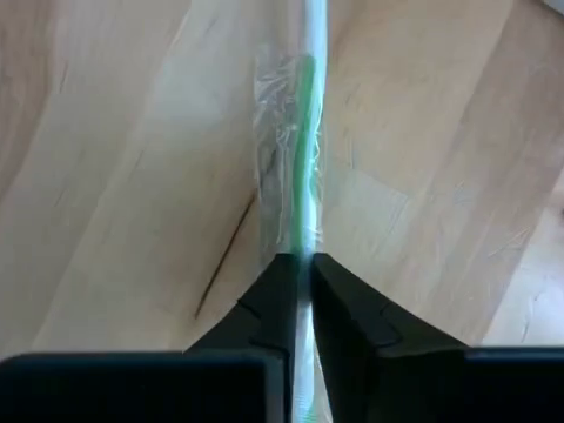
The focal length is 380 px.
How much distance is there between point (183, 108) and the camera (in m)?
0.11

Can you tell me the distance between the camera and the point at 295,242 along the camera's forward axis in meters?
0.11

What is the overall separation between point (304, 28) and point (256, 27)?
1.4 centimetres

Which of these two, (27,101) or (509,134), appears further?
(509,134)

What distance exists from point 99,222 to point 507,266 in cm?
13.1

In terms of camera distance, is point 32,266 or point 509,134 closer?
point 32,266

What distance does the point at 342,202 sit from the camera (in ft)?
0.39

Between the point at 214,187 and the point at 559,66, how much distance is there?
121 mm

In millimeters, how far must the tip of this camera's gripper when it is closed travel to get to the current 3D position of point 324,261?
11

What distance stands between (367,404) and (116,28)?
107 millimetres

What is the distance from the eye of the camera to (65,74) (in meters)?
0.10

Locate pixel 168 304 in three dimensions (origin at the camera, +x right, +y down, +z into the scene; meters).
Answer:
(-0.033, 0.027, 0.111)

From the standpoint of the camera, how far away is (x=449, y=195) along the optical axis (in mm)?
125

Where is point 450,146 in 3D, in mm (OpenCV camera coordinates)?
(54, -21, 123)

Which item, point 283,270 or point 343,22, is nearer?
point 283,270

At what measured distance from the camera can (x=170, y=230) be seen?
0.11 meters

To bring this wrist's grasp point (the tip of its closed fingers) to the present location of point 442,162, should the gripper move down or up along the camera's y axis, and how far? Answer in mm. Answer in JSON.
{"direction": "up", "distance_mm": 33}

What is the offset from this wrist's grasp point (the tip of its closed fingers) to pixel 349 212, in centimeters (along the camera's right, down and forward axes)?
(1.3, -1.7, 1.0)

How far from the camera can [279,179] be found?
4.45 inches

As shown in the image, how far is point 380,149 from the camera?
0.12 metres

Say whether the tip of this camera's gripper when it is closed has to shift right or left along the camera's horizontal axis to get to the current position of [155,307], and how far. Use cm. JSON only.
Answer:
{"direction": "left", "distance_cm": 4.5}

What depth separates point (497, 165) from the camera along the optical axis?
0.13 m

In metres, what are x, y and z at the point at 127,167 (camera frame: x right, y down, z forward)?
(-0.043, -0.012, 0.105)

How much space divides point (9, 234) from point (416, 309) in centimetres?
12.3

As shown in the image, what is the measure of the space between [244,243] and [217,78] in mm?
48
